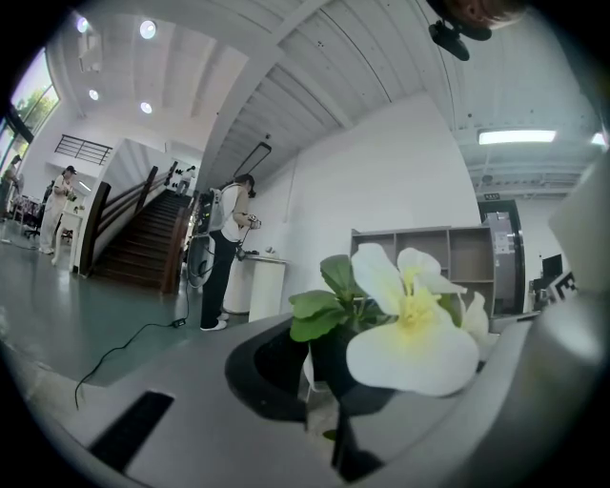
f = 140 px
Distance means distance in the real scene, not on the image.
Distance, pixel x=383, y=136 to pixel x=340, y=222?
Roughly 0.98 m in a straight line.
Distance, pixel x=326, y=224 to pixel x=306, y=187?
Roughly 0.69 m in a straight line.
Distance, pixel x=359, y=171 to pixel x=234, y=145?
Roughly 2.21 m in a straight line.
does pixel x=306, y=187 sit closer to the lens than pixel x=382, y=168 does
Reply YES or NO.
NO
